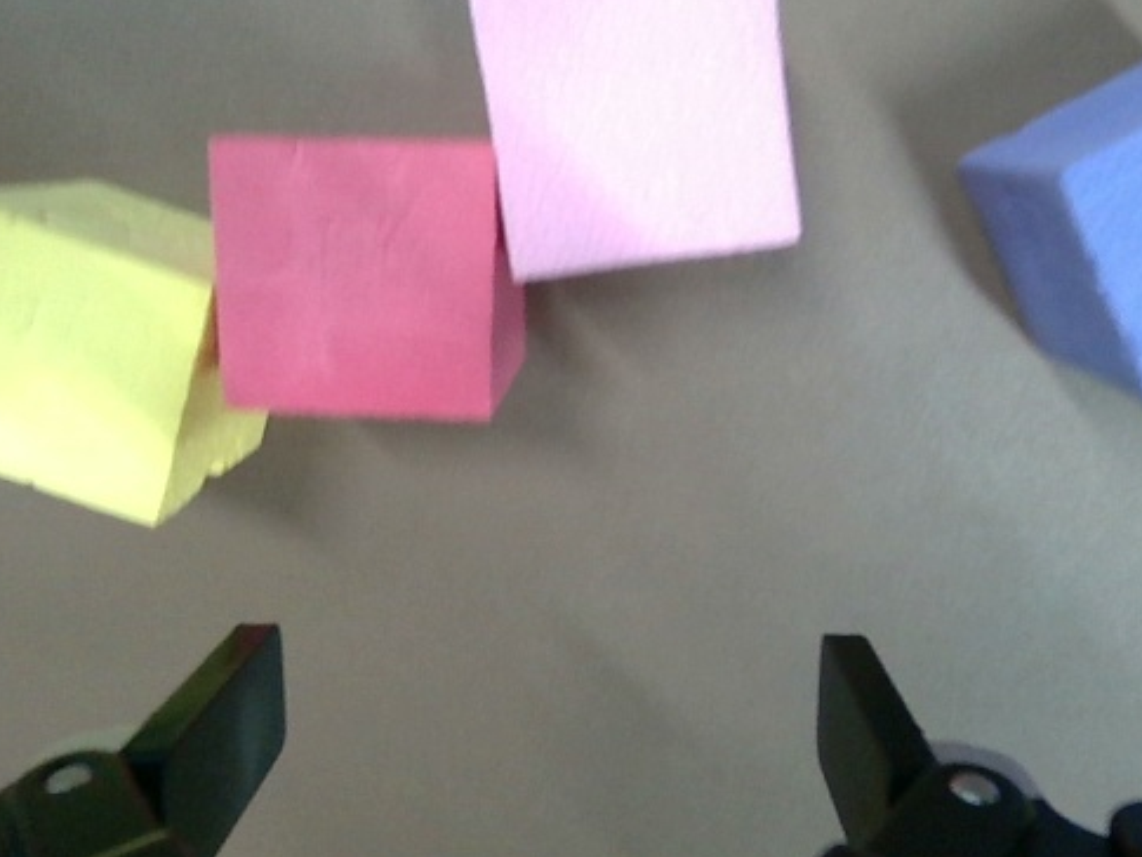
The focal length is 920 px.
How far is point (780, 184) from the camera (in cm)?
18.7
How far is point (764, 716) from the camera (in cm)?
27.8
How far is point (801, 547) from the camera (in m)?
0.266
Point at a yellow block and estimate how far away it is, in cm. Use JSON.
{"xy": [62, 366], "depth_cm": 19.9}
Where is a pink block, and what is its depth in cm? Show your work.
Pixel: (370, 300)
Edges: (217, 277), (509, 277)
Size in pixels = 509 - 217 = 292 px
Physical size ≈ 6.2 cm
Depth = focal length * physical size / size in pixels = 920 * 6.2 / 292 = 19.5 cm
